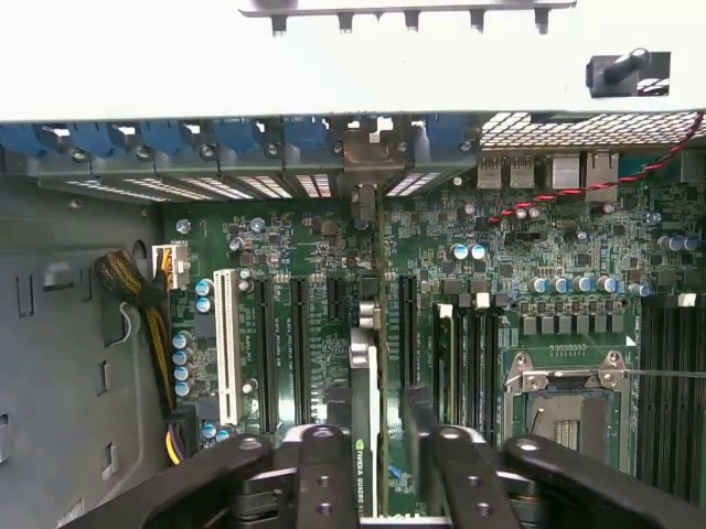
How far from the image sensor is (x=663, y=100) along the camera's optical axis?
9.9 cm

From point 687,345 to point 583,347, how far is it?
63 mm

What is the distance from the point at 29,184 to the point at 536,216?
240 mm

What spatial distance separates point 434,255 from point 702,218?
160 mm

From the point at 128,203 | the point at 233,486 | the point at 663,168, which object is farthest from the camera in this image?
the point at 663,168

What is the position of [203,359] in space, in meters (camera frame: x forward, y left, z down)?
(0.251, 0.086, 0.052)

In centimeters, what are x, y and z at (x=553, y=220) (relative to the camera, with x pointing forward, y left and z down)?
(25.1, -11.7, -2.8)

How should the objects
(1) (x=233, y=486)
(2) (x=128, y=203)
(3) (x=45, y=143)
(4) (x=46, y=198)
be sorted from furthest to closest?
(2) (x=128, y=203)
(4) (x=46, y=198)
(3) (x=45, y=143)
(1) (x=233, y=486)

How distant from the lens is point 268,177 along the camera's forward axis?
158 mm

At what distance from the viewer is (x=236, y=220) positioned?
24.7cm

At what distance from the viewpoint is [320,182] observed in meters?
0.17

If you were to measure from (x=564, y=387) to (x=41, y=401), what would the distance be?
0.847 feet

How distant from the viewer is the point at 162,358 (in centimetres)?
24.0

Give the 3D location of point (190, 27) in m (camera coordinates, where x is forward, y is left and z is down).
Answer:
(0.093, 0.035, -0.053)

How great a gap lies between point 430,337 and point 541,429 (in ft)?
0.28

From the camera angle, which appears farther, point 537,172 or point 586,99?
point 537,172

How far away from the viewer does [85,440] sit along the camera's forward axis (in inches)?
7.00

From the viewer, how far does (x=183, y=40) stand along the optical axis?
0.09m

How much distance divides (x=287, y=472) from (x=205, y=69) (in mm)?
90

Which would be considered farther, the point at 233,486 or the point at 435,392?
the point at 435,392

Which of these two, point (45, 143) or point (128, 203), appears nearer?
point (45, 143)

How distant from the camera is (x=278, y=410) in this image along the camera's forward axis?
252 mm

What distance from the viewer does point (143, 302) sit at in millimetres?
187
